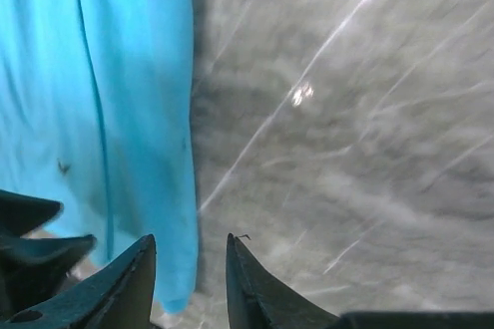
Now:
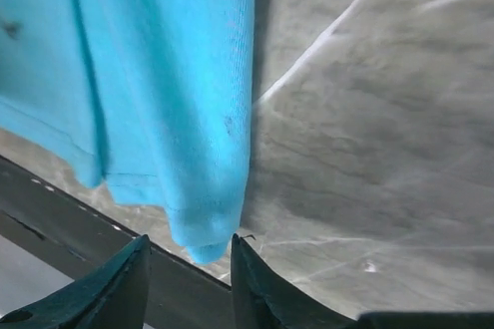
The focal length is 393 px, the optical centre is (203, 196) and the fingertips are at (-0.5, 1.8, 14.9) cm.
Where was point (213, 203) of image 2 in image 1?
[177, 269]
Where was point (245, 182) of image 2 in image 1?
[195, 257]
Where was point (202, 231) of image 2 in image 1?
[170, 289]
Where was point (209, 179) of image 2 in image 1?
[175, 254]
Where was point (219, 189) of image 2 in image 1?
[181, 260]
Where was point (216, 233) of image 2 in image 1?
[179, 291]
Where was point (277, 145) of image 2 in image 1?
[212, 233]
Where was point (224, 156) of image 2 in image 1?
[183, 239]
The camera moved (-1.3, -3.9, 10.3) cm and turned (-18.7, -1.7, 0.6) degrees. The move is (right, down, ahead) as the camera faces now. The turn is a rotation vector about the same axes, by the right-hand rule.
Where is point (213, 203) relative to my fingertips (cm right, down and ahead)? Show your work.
In image 1: (177, 269)
Lens distortion: small
Without the rotation = (177, 269) rotated by (18.7, 1.7, -0.6) degrees = (189, 140)
Parallax in y = 140 - 203 = -63 px
Pixels from centre = 140 - 196 = -56 px
Depth = (focal length * move down - pixels from centre * move ahead) / parallax = (393 * (-3.9) - (-56) * 10.3) / (-63) = (-1532.7 - (-576.8)) / (-63) = -955.9 / (-63) = 15.2 cm
Right of the camera = (x - centre x) * depth / focal length = (213 - 203) * 15.2 / 393 = 0.4 cm
Down from the camera = (y - centre y) * depth / focal length = (203 - 196) * 15.2 / 393 = 0.3 cm
From the fingertips = (right, down, depth) - fingertips = (0.4, 0.3, 15.2) - (-0.5, 1.8, 14.9) = (0.9, -1.5, 0.3) cm
Between the fingers? maybe
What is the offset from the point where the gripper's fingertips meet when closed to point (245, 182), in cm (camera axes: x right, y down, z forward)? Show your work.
In image 1: (195, 257)
Lens distortion: small
Without the rotation = (195, 257) rotated by (18.7, 1.7, -0.6) degrees = (207, 128)
Parallax in y = 128 - 182 = -54 px
Pixels from centre = 128 - 196 = -68 px
Depth = (focal length * move down - pixels from centre * move ahead) / parallax = (393 * (-3.9) - (-68) * 10.3) / (-54) = (-1532.7 - (-700.4)) / (-54) = -832.3 / (-54) = 15.4 cm
Right of the camera = (x - centre x) * depth / focal length = (245 - 203) * 15.4 / 393 = 1.6 cm
Down from the camera = (y - centre y) * depth / focal length = (182 - 196) * 15.4 / 393 = -0.5 cm
From the fingertips = (right, down, depth) - fingertips = (1.6, -0.5, 15.4) - (-0.5, 1.8, 14.9) = (2.1, -2.3, 0.5) cm
Between the fingers? no
